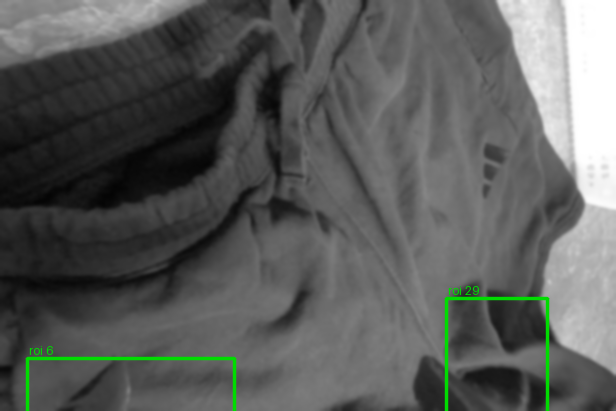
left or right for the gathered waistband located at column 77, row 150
left
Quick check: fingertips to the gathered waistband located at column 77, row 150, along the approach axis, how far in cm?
6.9
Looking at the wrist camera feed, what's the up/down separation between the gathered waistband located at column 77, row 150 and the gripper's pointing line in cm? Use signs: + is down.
-5.1
